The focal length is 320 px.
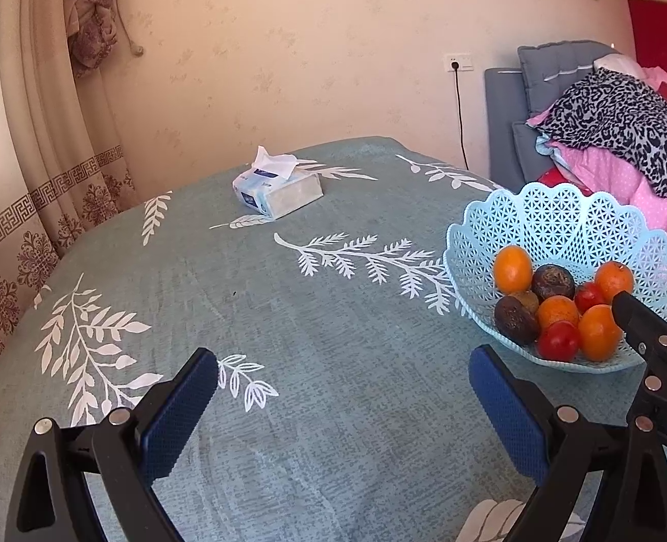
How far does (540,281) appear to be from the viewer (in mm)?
212

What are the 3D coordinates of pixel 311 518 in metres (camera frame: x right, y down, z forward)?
(-0.013, 0.135, 0.132)

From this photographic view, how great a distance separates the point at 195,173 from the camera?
3.629ft

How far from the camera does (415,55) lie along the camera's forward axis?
1.115 m

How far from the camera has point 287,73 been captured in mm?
1027

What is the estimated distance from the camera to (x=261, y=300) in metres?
0.300

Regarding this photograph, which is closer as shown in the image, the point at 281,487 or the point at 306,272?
the point at 281,487

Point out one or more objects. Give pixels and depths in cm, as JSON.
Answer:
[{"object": "tissue pack", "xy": [277, 191], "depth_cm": 41.5}, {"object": "teal tablecloth", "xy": [325, 311], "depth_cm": 27.4}]

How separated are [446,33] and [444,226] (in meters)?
1.340

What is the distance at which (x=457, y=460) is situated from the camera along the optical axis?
5.67 inches

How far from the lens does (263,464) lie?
0.166 m

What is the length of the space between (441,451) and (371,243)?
0.237 metres

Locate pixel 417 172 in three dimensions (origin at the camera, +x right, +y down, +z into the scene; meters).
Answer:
(0.135, -0.159, 0.480)

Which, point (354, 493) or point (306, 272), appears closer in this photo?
point (354, 493)

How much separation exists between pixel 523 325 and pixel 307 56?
1223mm

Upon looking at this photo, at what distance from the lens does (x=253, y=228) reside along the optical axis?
16.56 inches

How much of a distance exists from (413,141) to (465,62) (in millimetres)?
515

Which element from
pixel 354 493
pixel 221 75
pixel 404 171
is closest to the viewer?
pixel 354 493
